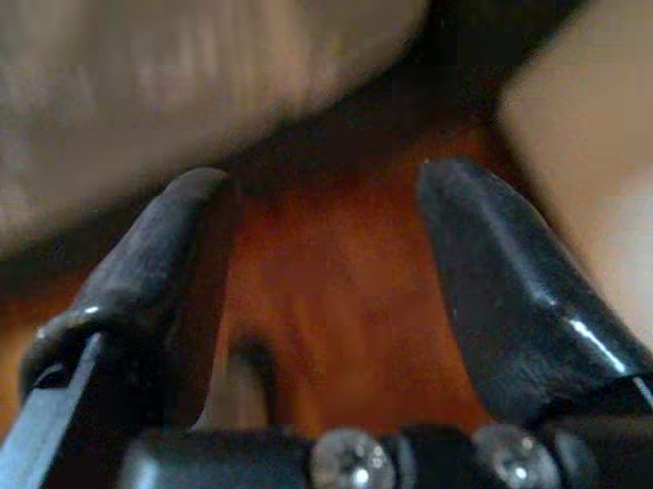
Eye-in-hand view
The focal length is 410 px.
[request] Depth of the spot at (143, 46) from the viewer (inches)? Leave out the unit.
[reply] 9.7
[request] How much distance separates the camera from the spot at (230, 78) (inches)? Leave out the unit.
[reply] 11.8
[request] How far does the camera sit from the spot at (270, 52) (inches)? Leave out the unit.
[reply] 11.7
